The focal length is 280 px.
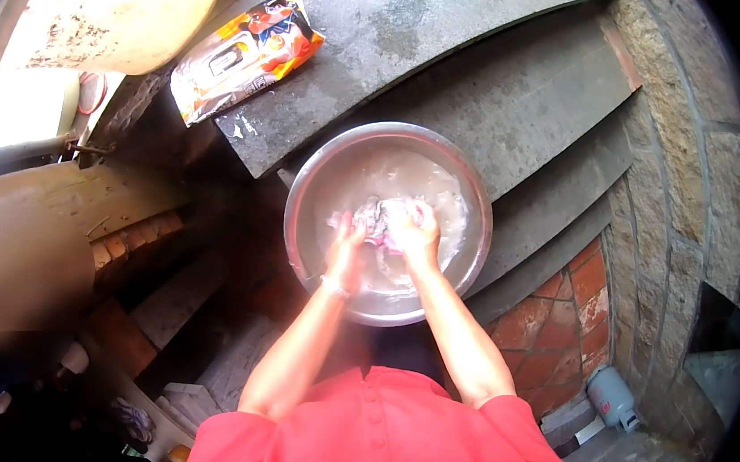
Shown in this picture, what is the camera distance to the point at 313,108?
37.3 cm

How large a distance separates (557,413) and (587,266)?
1170 mm

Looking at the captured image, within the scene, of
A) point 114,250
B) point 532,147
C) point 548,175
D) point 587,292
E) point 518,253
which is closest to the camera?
point 114,250

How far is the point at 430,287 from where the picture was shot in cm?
39.5

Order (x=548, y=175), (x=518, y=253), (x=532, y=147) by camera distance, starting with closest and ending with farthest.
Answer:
(x=532, y=147), (x=548, y=175), (x=518, y=253)

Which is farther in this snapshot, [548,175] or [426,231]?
[548,175]

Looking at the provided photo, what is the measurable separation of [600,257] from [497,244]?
1000 mm

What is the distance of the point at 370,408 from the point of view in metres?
0.262

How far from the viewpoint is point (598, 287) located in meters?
1.176

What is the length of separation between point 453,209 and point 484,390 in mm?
327

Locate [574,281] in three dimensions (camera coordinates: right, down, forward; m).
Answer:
(1.118, 0.258, 1.177)

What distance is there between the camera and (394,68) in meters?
0.358

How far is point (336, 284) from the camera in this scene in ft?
1.315

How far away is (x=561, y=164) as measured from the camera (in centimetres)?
67.6

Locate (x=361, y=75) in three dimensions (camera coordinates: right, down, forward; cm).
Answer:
(-0.8, -23.0, 36.1)

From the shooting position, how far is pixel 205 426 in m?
0.214

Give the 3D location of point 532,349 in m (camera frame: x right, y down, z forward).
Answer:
(0.957, 0.667, 1.295)

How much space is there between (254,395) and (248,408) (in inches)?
0.79

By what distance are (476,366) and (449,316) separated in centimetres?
8.5

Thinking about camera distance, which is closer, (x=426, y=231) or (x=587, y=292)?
(x=426, y=231)

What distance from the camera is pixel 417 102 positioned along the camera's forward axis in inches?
19.26

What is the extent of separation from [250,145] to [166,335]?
696 mm
